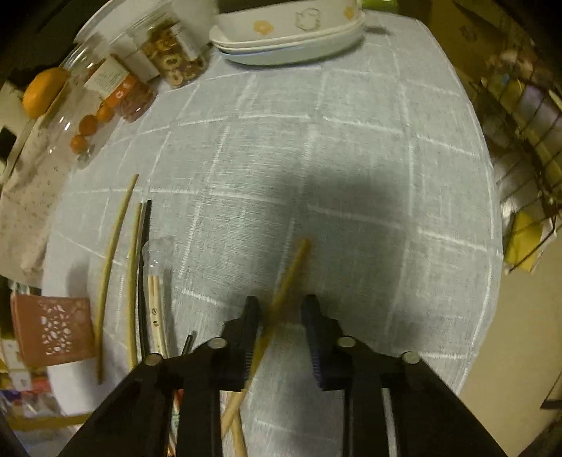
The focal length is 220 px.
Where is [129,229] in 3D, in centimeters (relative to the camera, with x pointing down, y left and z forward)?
(-1.6, 13.6, 15.7)

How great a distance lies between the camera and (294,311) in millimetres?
117

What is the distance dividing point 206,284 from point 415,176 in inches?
5.92

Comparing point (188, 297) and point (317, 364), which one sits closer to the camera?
point (317, 364)

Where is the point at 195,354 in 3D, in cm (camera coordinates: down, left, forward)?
(4.1, 3.4, 7.1)

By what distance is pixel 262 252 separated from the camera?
0.126 m

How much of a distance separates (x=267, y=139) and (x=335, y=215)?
2.93 inches

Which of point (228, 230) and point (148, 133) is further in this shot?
point (148, 133)

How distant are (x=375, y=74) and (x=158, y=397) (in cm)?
25.1

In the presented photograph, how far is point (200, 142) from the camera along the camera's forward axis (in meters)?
0.155

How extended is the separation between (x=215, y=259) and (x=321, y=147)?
0.100m

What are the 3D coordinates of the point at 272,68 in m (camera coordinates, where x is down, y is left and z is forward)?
(-0.173, 0.010, 0.157)

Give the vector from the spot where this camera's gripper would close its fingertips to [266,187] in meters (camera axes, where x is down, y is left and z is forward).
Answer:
(-0.074, 0.011, 0.004)

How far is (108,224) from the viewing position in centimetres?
16.7

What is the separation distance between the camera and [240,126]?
0.148 m

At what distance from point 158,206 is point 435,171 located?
20.6cm

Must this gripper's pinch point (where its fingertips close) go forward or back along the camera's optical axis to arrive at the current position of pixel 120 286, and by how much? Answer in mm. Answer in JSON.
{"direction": "forward", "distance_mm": 20}

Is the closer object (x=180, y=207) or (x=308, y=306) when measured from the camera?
(x=308, y=306)

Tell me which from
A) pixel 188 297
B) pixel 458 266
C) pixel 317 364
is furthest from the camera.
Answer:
pixel 188 297

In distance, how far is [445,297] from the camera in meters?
0.097

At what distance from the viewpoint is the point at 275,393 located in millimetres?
109

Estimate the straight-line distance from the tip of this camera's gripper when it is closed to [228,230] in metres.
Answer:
0.059

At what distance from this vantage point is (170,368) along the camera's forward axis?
2.59 inches

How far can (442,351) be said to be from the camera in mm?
91

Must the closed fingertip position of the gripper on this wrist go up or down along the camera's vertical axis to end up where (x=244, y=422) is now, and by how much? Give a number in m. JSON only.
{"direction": "down", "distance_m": 0.081}

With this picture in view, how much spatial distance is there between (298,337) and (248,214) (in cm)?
7.9

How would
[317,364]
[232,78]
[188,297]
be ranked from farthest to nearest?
1. [232,78]
2. [188,297]
3. [317,364]
